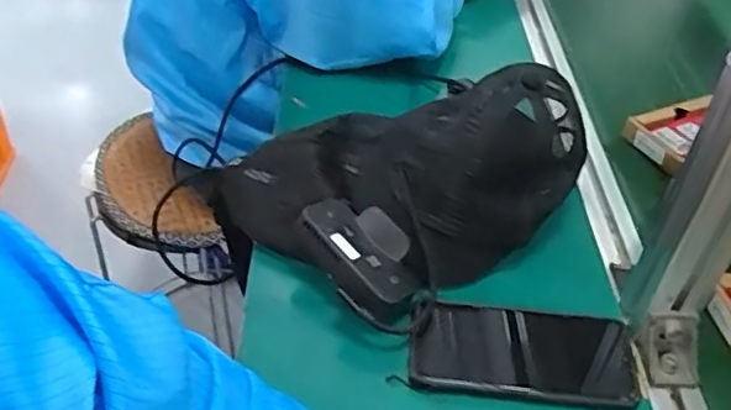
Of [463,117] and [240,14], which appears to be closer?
[463,117]

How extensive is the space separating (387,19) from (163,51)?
0.27m

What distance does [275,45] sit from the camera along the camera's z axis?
32.22 inches

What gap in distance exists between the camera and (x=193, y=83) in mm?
841

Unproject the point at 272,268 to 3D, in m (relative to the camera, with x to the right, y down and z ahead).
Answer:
(-0.078, 0.053, 0.579)

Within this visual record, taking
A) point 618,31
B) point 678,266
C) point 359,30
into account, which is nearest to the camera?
point 678,266

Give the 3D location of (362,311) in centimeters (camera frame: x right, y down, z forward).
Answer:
(-0.2, 7.8, 50.5)

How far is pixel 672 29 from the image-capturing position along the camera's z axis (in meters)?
1.31

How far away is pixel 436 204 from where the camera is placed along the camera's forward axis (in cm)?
54.7

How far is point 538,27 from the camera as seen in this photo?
0.95 metres

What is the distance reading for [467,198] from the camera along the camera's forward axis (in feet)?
1.78

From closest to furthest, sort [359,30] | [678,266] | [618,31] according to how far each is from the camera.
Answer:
[678,266], [359,30], [618,31]

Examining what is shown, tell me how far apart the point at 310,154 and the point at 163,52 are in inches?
12.52

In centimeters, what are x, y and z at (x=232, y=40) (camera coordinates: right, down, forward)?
(-15.1, -18.8, 78.6)

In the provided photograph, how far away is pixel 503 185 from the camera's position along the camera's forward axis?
54.8 centimetres

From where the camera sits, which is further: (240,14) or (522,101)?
(240,14)

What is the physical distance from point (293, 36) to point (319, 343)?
393 millimetres

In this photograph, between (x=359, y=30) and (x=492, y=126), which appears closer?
(x=492, y=126)

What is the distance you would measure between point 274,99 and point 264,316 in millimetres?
380

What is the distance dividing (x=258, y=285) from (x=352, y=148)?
148 millimetres

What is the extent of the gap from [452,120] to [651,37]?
0.97 meters

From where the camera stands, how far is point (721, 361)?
1.811 ft

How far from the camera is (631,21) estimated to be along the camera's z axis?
1.42 meters
